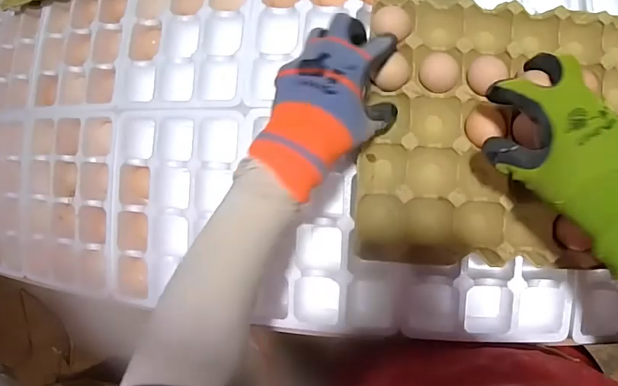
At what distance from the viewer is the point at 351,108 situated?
1.207ft

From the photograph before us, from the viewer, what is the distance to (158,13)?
21.88 inches

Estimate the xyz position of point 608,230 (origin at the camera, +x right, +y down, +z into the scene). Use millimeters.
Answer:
(198, 27, 265)

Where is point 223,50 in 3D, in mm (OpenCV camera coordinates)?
(-105, -166, 531)

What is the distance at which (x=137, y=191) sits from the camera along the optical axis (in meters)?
0.561

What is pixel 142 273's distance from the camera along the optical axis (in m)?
0.578

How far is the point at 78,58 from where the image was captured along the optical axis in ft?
1.927

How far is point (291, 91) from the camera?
1.232ft

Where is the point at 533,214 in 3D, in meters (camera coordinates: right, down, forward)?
(0.221, 0.022, 0.426)

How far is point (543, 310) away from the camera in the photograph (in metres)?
0.438

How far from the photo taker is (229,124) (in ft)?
1.733

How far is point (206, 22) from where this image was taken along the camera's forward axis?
53.7 centimetres
